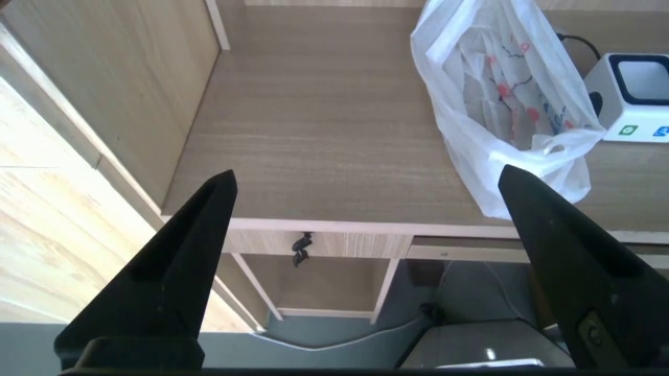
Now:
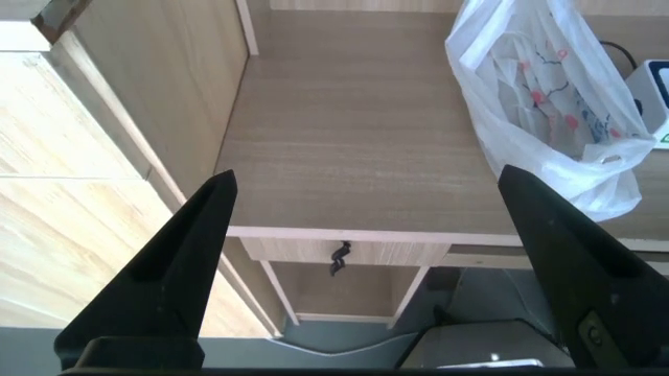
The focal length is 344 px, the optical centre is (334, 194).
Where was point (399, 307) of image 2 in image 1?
[378, 301]
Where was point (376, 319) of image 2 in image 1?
[359, 314]
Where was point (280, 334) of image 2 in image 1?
[263, 329]
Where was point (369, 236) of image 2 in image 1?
[330, 227]
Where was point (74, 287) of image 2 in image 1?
[47, 280]
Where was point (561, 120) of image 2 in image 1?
[524, 113]
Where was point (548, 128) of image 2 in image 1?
[510, 121]
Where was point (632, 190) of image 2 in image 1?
[583, 180]
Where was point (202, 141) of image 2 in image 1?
[163, 133]
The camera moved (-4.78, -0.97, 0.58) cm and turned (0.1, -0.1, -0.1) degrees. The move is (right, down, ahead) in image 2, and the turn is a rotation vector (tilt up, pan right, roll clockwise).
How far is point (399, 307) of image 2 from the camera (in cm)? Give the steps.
Match in image 1: (378, 301)
Lens distortion: small
Without the rotation = (378, 301) rotated by (-0.1, 0.1, 0.1) degrees = (378, 302)
Shift in x = 378 − 399 = -21 px
Pixels from centre = 378 − 334 = 44 px
Depth = (focal length × move right − pixels from centre × move ahead) ÷ shift = (344 × (-4.78) − 44 × 0.58) ÷ (-21) = (-1644.32 − 25.52) ÷ (-21) = -1669.84 ÷ (-21) = 79.5 cm
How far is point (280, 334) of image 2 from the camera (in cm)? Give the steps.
Match in image 1: (263, 329)
Lens distortion: small
Without the rotation = (263, 329) rotated by (-0.1, 0.1, 0.1) degrees = (263, 330)
Shift in x = 263 − 280 = -17 px
Pixels from centre = 263 − 334 = -71 px
Depth = (focal length × move right − pixels from centre × move ahead) ÷ shift = (344 × (-4.78) − (-71) × 0.58) ÷ (-17) = (-1644.32 − (-41.18)) ÷ (-17) = -1603.14 ÷ (-17) = 94.3 cm
